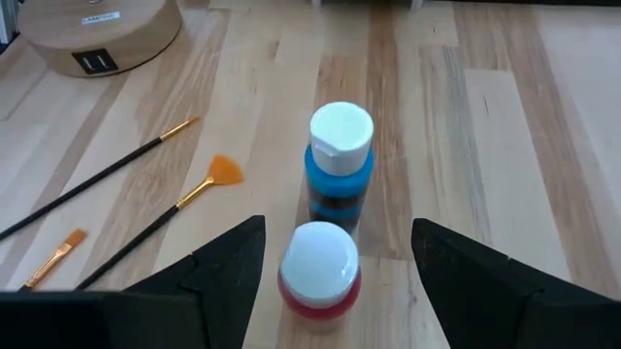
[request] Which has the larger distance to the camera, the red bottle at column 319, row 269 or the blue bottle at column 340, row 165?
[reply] blue bottle
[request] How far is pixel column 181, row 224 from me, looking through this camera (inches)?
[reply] 9
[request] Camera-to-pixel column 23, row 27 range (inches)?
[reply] 11
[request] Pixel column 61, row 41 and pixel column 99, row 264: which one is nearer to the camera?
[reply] pixel column 99, row 264
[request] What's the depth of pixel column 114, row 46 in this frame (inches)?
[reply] 11
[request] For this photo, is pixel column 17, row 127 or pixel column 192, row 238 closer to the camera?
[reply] pixel column 192, row 238
